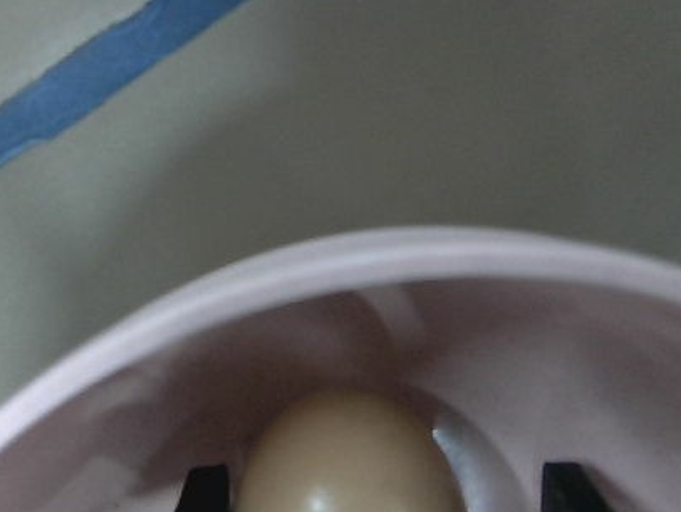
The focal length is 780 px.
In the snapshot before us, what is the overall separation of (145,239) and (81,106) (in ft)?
0.088

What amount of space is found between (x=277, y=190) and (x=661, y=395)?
0.281ft

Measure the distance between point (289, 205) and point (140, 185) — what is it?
0.092ft

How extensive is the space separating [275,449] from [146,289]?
0.128 feet

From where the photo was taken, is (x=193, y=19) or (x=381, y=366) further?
(x=381, y=366)

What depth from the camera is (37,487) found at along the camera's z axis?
16.2 centimetres

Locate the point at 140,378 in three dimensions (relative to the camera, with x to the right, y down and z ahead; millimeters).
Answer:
(-40, 24, 154)

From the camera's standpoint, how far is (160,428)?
0.157 m

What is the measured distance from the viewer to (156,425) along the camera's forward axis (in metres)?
0.157

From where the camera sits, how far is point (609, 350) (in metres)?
0.154

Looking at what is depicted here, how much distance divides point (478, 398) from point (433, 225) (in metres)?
0.037

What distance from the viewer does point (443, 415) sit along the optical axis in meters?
0.158

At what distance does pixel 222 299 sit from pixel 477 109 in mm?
60

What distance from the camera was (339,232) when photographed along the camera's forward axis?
0.489ft

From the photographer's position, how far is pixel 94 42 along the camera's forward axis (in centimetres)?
13.6

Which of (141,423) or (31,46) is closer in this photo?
(31,46)

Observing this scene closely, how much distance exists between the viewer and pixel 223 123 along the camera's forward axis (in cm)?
14.1

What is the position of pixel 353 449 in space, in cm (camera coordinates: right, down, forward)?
(0.2, 3.3, 13.6)

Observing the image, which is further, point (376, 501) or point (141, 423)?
point (141, 423)

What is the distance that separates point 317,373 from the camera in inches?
6.10

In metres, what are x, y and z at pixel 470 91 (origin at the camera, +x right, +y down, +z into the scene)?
(0.024, -0.030, 0.143)
